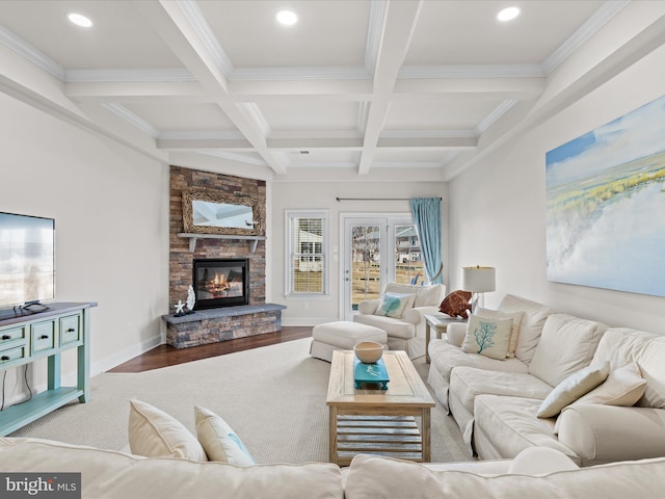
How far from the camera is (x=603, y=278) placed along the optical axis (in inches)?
106

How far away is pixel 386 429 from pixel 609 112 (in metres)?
2.73

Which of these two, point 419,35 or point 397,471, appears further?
point 419,35

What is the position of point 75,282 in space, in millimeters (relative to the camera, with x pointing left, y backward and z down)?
(2570, -3770, 327)

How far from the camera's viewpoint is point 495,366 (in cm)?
297

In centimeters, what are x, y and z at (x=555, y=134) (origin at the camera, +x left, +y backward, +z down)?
(-197, -334, -102)

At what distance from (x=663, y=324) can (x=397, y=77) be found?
2560 millimetres

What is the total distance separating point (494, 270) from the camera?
12.9 ft

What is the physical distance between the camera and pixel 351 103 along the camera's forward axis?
3871mm

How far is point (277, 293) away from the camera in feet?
22.5

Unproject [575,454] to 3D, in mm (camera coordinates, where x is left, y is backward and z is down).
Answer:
(-1075, -1671, 909)

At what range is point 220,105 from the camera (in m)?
3.53

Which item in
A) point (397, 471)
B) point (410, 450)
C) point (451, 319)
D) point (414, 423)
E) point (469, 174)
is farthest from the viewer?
point (469, 174)

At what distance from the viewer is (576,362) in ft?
8.01

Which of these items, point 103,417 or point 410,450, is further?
point 103,417

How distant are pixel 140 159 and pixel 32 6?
2560 millimetres

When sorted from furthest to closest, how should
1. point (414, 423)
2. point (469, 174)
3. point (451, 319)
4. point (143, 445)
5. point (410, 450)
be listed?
1. point (469, 174)
2. point (451, 319)
3. point (414, 423)
4. point (410, 450)
5. point (143, 445)

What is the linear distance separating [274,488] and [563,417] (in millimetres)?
1649

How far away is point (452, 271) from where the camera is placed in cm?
658

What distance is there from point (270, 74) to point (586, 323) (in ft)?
10.1

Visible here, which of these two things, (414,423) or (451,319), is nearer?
(414,423)

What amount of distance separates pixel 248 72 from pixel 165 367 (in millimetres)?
3259

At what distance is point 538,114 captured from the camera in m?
3.44
